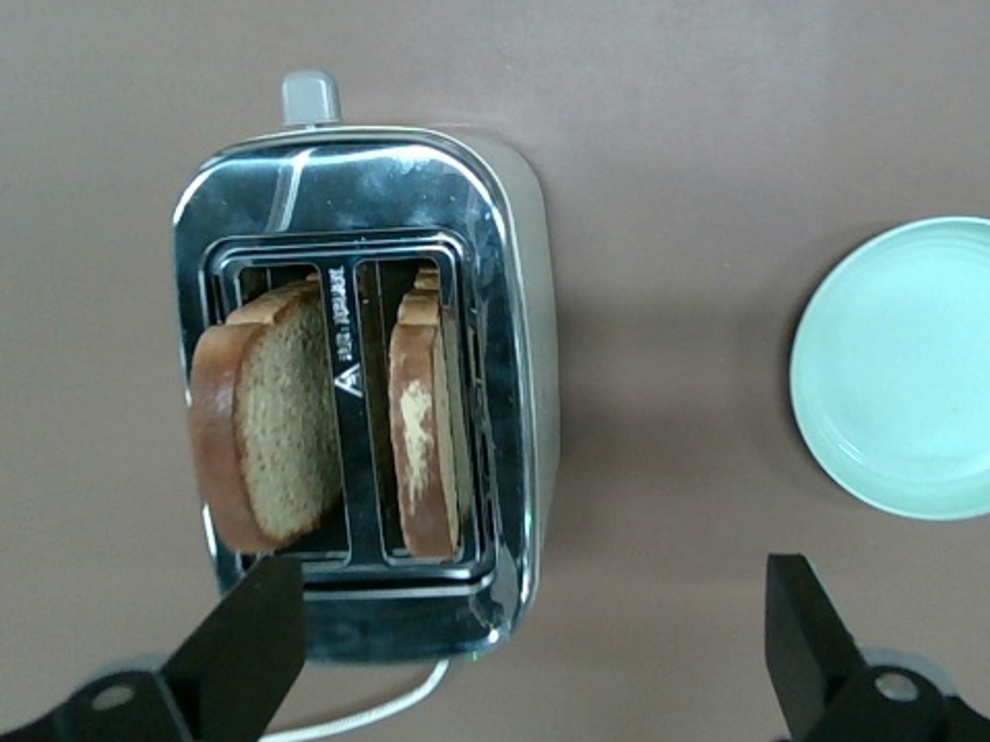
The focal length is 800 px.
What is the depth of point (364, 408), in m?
0.35
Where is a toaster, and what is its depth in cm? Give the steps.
Pixel: (348, 209)
Edges: (352, 127), (391, 661)
Apparent span = √((391 - 352)² + (661 - 127)²) = 535 px
True span ≈ 24.5 cm
Distance = focal length · true span / apparent span = 800 · 24.5 / 535 = 36.6 cm
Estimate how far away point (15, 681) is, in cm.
57.9
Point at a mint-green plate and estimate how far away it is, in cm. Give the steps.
Pixel: (949, 356)
Edges: (935, 220), (962, 517)
Apparent span = √((962 - 935)² + (517 - 220)²) = 298 px
True span ≈ 19.8 cm
Distance = focal length · true span / apparent span = 800 · 19.8 / 298 = 53.2 cm
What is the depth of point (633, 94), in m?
0.51
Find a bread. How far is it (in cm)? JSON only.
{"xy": [426, 426], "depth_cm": 30.8}
